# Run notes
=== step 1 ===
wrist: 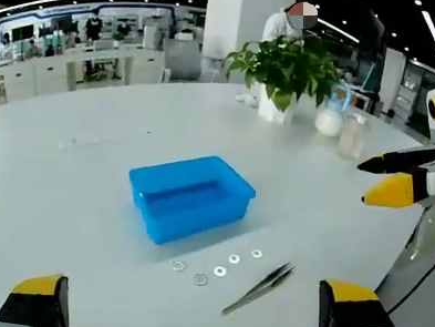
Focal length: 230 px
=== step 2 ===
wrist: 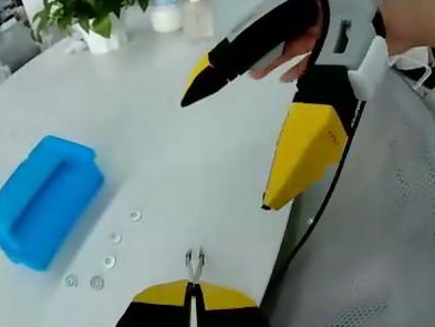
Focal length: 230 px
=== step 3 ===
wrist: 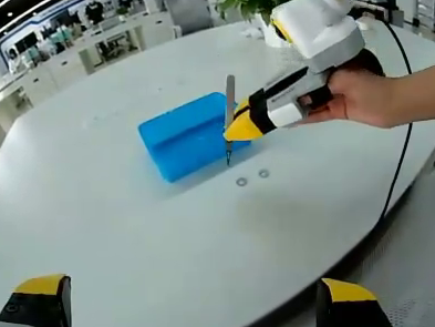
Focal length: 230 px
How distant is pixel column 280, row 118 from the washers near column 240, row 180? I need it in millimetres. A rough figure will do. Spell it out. one hundred forty millimetres
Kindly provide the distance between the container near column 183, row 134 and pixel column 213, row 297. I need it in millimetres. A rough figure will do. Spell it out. three hundred three millimetres
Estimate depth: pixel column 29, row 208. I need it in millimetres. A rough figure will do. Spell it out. three hundred seventy-two millimetres
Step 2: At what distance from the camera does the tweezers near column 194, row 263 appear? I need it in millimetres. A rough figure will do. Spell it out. two hundred twenty-three millimetres
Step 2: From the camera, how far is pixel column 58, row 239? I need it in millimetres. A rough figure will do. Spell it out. two hundred twenty-four millimetres
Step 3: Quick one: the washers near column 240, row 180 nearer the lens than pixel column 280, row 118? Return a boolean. false
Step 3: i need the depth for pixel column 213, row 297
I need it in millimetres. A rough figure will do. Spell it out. two hundred twenty-seven millimetres
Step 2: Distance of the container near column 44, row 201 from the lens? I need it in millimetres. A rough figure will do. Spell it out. two hundred seventy-one millimetres
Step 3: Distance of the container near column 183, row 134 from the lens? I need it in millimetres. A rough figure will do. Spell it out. four hundred forty-three millimetres
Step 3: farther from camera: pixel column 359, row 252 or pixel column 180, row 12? pixel column 180, row 12
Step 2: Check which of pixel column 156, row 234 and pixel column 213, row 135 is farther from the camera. pixel column 213, row 135
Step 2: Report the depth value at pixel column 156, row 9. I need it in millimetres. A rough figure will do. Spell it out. six hundred five millimetres
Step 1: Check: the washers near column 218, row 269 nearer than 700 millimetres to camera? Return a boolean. true
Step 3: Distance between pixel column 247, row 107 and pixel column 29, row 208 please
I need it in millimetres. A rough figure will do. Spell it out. four hundred seventy-five millimetres
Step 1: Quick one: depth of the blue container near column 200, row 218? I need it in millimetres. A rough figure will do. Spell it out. three hundred eighteen millimetres
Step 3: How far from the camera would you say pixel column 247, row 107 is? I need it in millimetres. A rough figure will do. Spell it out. two hundred sixty-four millimetres
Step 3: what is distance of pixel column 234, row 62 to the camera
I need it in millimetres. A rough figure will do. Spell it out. six hundred eighty millimetres
